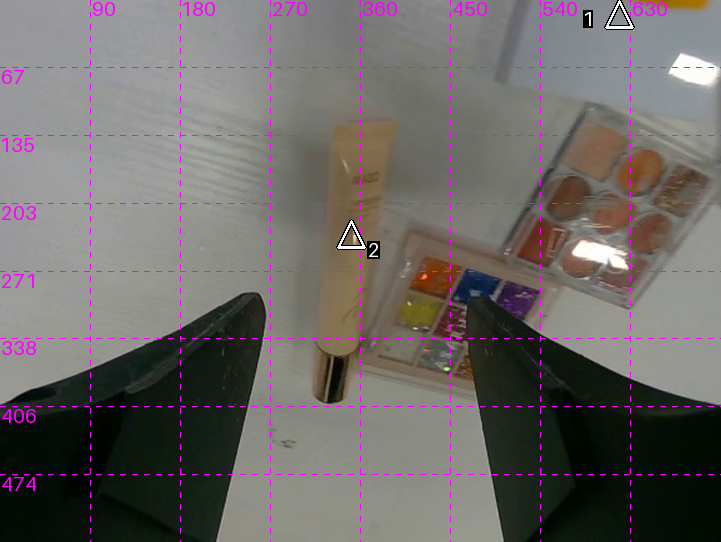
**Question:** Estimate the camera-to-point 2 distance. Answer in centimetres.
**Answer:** ~18.4 cm.

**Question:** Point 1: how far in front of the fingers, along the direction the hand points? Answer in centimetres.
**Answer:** ~7.5 cm.

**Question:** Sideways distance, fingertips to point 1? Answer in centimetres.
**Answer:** Right by 8.1 cm.

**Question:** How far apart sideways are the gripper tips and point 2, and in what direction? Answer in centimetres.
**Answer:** Left by 0.7 cm.

